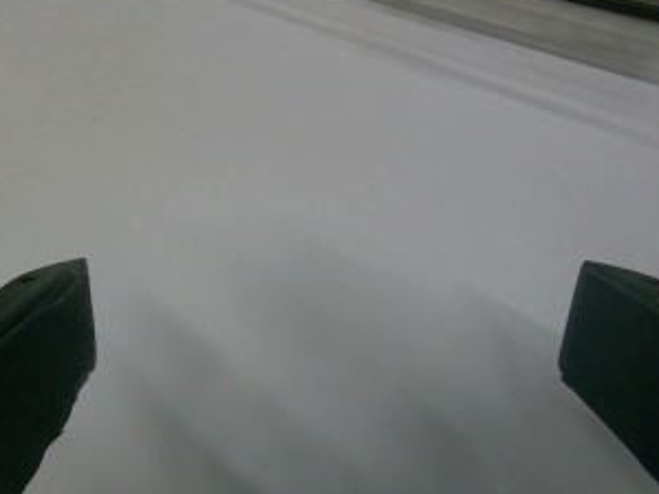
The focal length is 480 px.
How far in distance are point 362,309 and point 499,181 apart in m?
0.073

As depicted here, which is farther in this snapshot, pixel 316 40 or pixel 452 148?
pixel 316 40

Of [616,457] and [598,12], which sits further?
[598,12]

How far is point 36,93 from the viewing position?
212mm

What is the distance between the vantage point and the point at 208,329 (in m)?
0.139

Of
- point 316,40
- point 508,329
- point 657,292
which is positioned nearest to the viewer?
point 657,292

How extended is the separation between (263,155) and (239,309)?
0.069m

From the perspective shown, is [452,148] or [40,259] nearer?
[40,259]

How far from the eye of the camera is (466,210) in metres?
0.168

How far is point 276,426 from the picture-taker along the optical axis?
12.3 centimetres

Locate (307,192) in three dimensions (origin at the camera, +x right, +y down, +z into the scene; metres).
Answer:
(-0.008, -0.019, 0.173)

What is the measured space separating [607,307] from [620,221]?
0.096m

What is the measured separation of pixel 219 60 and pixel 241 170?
0.079 metres

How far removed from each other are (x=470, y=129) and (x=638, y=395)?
134 mm

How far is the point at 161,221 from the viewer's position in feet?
0.540

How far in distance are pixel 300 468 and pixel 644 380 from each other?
75mm

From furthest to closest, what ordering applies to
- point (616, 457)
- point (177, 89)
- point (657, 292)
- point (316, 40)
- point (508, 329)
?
point (316, 40), point (177, 89), point (508, 329), point (616, 457), point (657, 292)

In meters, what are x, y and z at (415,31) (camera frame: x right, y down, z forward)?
(0.041, -0.105, 0.239)

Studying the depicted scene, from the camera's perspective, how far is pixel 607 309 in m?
0.085

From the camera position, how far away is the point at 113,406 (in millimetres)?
124

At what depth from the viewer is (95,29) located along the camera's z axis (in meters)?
0.247

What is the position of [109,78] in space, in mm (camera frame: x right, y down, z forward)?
(-106, -81, 219)

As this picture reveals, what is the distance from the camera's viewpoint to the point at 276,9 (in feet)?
0.838
